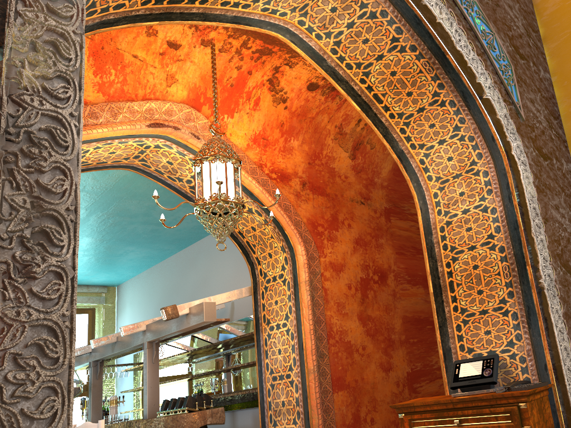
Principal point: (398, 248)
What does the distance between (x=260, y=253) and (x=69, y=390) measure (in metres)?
5.67

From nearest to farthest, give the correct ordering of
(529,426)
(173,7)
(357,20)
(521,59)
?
(173,7), (529,426), (357,20), (521,59)

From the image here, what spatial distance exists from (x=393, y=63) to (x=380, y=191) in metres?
3.89

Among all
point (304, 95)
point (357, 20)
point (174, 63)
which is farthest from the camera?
point (304, 95)

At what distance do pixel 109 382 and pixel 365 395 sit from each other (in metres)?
7.86

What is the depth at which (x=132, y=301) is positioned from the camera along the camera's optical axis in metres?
11.2

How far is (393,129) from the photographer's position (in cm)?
493

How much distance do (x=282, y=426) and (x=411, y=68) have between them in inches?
186

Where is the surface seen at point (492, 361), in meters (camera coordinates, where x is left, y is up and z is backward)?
(-0.86, -1.04, -4.33)

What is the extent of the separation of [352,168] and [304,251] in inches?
73.5

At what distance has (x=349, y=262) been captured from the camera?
283 inches

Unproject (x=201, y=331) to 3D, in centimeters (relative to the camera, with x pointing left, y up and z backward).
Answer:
(374, -159, -902)

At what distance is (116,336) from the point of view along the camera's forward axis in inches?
308

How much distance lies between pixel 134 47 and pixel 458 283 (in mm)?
4187

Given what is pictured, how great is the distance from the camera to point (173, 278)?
1000cm

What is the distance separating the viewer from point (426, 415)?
4339mm

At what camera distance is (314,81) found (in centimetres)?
632

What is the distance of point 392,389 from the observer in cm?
718

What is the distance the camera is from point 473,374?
4331 millimetres

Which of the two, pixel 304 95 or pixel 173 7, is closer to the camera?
pixel 173 7

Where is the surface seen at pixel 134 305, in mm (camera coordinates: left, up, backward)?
(6192, -1335, -11101)

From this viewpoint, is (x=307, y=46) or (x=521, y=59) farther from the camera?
(x=521, y=59)
